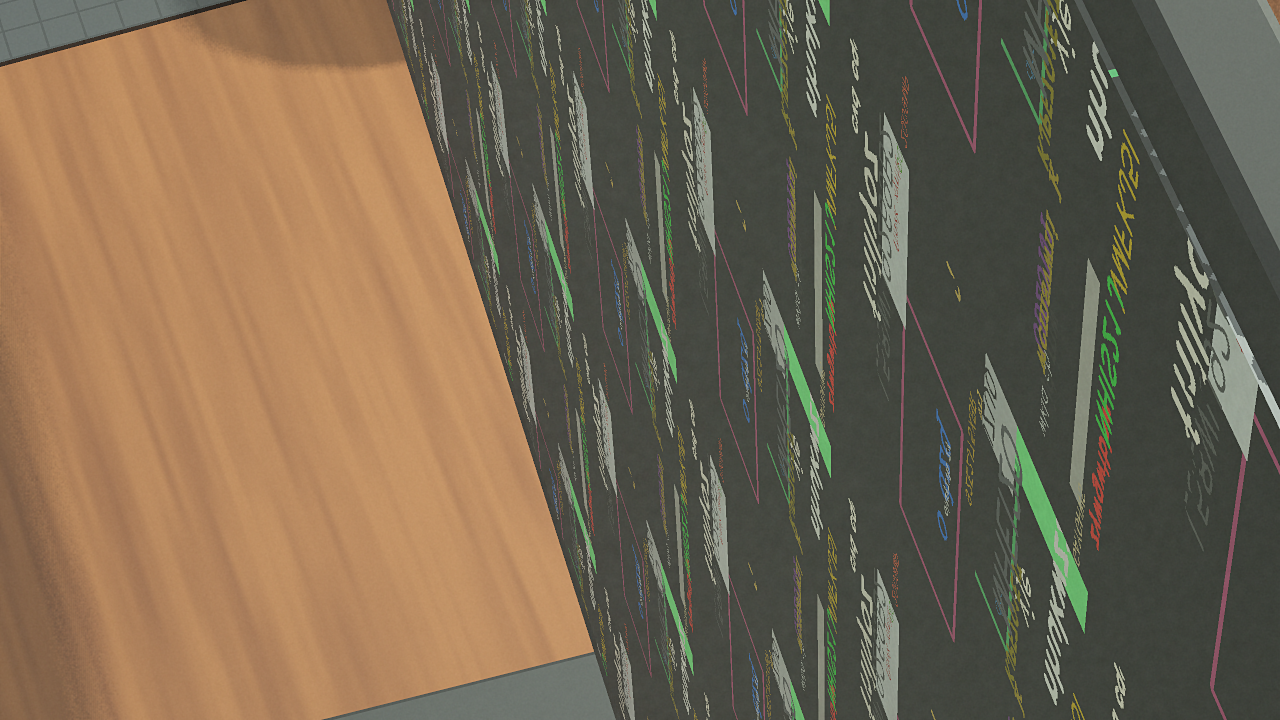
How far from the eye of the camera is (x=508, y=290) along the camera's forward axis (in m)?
0.64

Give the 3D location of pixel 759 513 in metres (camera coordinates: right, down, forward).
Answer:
(0.014, 0.018, 0.427)

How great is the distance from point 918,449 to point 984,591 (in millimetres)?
18

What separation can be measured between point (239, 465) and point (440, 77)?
0.14 metres

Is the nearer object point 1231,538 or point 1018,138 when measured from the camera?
point 1231,538

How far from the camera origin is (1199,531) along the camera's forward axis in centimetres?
24.5

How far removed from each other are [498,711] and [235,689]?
2.22 inches

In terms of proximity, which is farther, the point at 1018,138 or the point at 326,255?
the point at 326,255

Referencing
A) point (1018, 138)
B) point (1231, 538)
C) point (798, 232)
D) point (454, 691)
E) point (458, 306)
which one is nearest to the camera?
point (1231, 538)

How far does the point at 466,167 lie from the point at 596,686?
0.12 meters

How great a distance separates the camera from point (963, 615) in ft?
1.07

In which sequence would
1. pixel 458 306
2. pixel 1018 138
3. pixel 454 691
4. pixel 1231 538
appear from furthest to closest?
pixel 458 306
pixel 454 691
pixel 1018 138
pixel 1231 538

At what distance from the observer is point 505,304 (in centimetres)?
65.4

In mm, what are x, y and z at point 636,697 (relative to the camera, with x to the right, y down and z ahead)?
(-1, 54, 597)

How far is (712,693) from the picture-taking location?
0.51 meters

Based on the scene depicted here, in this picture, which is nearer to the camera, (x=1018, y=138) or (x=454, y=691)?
(x=1018, y=138)

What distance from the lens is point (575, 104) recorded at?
50.0 centimetres

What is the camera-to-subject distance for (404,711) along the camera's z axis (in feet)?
2.41

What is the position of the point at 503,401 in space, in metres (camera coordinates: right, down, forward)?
(-0.029, 0.009, 0.794)

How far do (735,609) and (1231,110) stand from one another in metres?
0.24

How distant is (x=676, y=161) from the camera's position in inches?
16.78

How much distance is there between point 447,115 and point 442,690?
0.13m

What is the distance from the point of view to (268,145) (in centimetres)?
84.2
